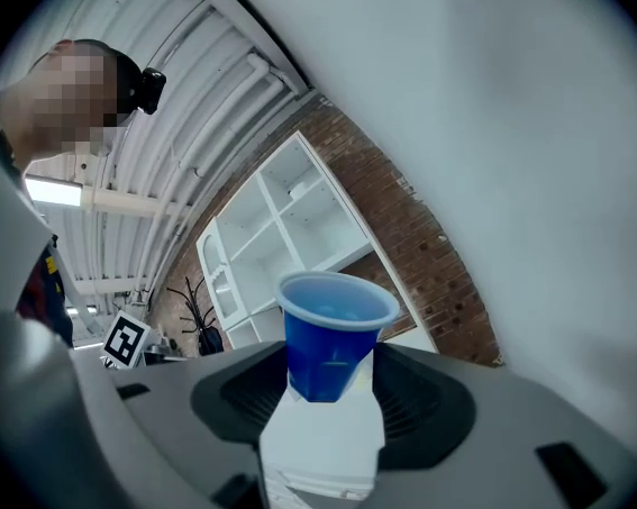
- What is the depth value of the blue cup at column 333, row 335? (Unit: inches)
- 2.6 inches.
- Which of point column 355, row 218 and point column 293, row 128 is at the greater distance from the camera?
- Point column 293, row 128.
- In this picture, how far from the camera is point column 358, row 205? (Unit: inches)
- 36.2 inches.
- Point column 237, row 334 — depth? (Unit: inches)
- 37.7 inches.
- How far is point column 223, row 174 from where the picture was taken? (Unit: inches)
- 54.7 inches.
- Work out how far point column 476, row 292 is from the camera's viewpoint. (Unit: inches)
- 24.7 inches.
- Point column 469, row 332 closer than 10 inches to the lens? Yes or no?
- No.
